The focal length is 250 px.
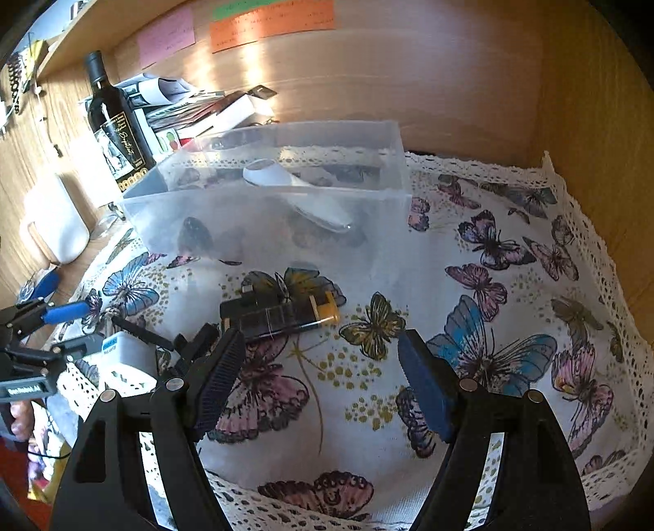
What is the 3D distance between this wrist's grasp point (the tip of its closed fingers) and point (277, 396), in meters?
0.044

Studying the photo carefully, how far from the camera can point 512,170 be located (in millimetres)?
253

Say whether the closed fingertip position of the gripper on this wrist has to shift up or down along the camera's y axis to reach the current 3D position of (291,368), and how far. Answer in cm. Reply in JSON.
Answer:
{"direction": "down", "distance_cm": 2.2}

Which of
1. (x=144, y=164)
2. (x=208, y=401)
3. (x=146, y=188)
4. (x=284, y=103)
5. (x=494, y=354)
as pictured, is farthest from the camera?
(x=284, y=103)

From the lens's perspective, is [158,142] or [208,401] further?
[158,142]

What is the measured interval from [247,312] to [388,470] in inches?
5.24

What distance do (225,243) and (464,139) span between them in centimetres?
37.1

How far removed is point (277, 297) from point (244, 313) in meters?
0.026

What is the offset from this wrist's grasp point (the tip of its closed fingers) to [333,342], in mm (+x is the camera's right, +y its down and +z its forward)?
(7, 8, 22)

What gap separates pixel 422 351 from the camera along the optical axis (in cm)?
9.1

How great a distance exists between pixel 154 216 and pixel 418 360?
0.219 metres

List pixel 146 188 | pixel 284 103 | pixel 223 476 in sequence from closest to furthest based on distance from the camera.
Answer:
pixel 223 476
pixel 146 188
pixel 284 103

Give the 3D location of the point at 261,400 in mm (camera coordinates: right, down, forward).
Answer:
(-34, 74, 129)

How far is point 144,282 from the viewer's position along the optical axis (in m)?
0.201

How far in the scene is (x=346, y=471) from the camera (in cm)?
9.7

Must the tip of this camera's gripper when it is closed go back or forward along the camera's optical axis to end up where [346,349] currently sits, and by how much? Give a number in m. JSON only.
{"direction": "forward", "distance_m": 0.019}

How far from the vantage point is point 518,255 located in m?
0.178

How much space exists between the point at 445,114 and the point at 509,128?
111 mm

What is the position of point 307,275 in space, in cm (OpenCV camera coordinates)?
(-1.0, 0.3, 18.8)

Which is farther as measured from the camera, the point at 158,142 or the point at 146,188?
the point at 158,142

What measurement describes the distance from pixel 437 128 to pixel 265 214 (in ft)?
1.048

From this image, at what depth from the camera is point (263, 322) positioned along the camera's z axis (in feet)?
0.532

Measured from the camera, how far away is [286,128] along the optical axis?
25.5 centimetres

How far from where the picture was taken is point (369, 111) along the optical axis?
0.323 m

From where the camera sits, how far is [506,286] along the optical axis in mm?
161

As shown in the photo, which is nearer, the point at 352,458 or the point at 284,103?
the point at 352,458

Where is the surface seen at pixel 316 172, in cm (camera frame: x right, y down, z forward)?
(-0.5, -12.4, 30.1)
